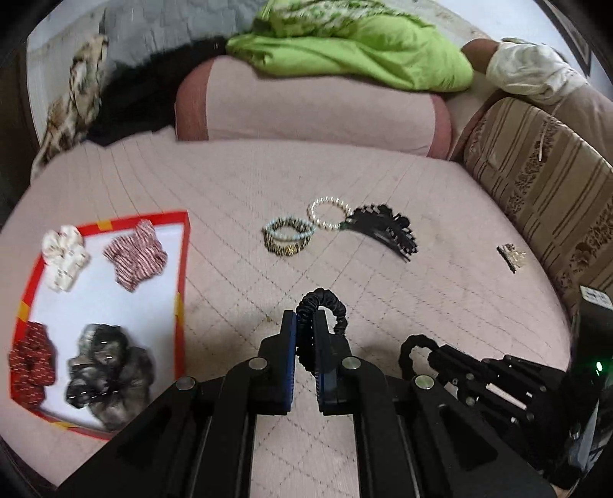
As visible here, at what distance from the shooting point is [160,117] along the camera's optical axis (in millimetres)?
474

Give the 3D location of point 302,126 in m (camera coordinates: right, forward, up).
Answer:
(-0.006, 0.516, 0.317)

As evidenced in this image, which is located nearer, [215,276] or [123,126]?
[215,276]

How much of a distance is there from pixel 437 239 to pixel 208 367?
1.211 feet

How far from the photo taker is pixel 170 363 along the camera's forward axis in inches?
6.89

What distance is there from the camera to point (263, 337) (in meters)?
0.216

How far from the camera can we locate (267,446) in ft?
0.479

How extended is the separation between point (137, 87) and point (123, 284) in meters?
0.586

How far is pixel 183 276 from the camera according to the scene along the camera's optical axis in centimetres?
23.1

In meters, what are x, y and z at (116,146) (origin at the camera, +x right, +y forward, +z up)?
(-0.480, 0.407, 0.280)

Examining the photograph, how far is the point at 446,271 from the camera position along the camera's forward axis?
0.997 ft

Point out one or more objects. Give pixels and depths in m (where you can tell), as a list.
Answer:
- bright green cloth (364,50)
- quilted pink bed cover (377,182): 0.428 m
- brown patterned fabric (77,100)
- striped beige cushion (536,184)
- pink bolster (307,111): 0.492 m

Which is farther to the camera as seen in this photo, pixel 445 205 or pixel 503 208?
pixel 503 208

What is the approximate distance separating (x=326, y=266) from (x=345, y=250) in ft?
0.125

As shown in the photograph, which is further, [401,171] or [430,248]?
[401,171]

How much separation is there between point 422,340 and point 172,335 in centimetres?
23.0

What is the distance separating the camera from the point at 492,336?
0.235 m

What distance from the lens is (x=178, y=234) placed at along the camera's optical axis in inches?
10.79
